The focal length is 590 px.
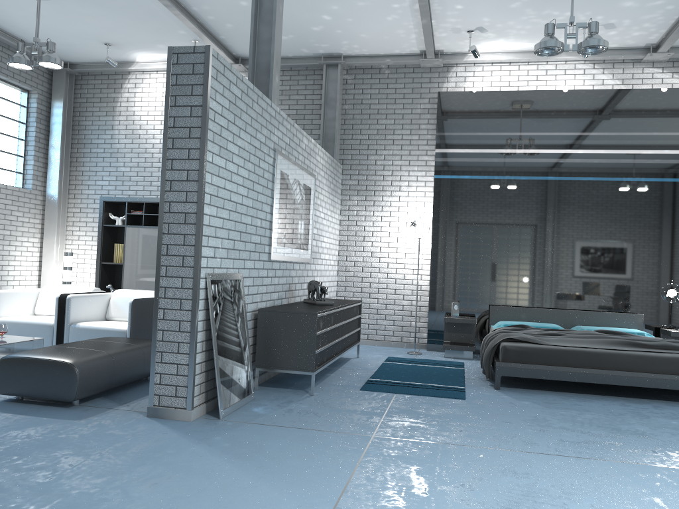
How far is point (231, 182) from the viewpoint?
173 inches

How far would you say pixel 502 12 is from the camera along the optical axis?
21.6ft

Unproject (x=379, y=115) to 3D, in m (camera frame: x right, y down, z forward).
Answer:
(0.56, -1.95, 8.25)

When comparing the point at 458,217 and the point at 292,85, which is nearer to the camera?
the point at 458,217

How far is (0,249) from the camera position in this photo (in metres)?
8.22

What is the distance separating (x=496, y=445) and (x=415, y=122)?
5418 millimetres

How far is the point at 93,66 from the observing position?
29.4ft

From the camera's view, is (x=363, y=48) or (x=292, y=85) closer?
(x=363, y=48)

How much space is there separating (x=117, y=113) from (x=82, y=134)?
0.67m

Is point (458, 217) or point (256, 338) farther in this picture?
point (458, 217)

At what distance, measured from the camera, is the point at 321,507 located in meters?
2.58

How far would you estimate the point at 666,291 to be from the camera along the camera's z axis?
7296 millimetres

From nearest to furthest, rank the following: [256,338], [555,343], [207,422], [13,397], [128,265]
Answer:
[207,422] → [13,397] → [256,338] → [555,343] → [128,265]

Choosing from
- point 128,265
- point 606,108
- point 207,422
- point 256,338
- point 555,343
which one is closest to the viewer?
point 207,422

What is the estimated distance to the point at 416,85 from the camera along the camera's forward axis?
8158 mm

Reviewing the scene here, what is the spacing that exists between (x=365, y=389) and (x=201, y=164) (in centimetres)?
243

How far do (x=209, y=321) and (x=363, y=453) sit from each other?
1.44 m

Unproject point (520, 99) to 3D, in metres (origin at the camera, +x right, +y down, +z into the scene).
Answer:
(2.38, -2.04, 7.72)

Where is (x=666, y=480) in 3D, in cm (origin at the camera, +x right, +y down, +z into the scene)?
(175, 121, 315)

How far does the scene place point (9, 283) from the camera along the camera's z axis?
8.41 meters

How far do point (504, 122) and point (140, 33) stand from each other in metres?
4.92

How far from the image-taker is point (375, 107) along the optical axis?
27.1ft

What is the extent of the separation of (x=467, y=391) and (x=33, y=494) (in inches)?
145
